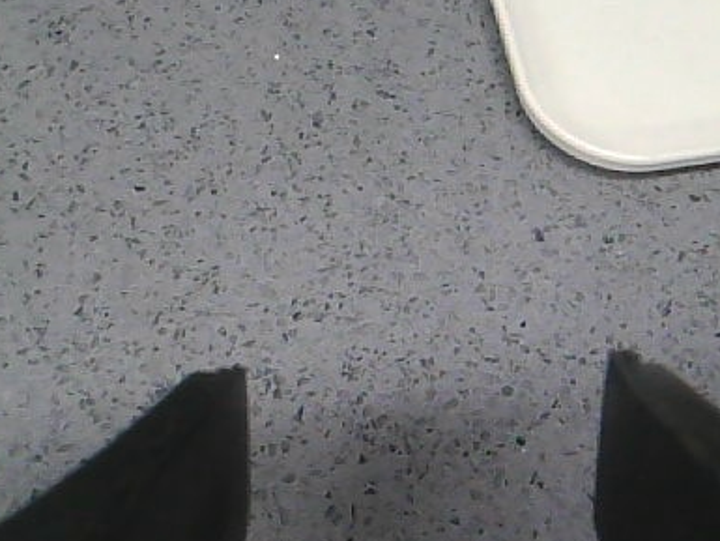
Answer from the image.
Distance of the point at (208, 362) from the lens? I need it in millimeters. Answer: 246 millimeters
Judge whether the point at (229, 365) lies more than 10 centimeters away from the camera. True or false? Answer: True
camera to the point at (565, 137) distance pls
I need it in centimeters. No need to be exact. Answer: 26 centimeters
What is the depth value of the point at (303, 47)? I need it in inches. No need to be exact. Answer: 11 inches
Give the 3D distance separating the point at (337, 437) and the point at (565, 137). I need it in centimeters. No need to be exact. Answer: 11 centimeters
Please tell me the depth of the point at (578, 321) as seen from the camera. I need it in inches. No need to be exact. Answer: 10 inches
